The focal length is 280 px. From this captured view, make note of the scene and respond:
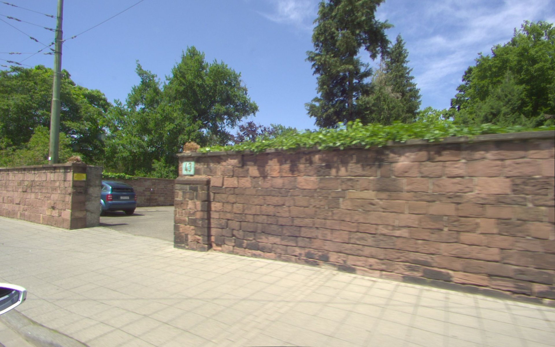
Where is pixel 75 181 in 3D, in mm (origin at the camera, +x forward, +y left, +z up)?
(8729, 6209, -72)

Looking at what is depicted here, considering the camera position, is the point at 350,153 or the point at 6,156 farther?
the point at 6,156

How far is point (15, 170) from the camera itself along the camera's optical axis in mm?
11195

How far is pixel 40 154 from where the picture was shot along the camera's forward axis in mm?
13883

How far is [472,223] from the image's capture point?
3.67m

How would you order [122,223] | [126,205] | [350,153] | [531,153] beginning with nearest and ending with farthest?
1. [531,153]
2. [350,153]
3. [122,223]
4. [126,205]

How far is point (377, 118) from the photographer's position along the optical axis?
772 inches

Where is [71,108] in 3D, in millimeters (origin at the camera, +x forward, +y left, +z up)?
(29076, 21137, 6947)

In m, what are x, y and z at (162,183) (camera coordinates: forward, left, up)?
(20.05, 8.17, -0.34)

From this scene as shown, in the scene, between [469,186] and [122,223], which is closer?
[469,186]

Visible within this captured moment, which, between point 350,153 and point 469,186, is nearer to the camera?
point 469,186

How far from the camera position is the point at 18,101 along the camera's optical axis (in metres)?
23.5

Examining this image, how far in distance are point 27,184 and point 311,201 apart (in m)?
11.3

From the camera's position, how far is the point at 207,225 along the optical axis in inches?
235

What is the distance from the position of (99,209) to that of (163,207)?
9.38m

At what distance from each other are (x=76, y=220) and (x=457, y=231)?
9.95 metres

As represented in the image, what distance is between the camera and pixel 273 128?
179 feet

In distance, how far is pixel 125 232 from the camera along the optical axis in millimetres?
8558

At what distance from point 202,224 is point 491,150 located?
516cm

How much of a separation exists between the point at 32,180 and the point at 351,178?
11.4 metres

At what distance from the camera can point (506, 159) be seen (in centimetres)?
352

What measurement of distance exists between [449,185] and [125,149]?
31348mm

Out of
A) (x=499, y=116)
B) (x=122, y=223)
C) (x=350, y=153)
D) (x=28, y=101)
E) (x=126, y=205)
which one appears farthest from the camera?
(x=28, y=101)
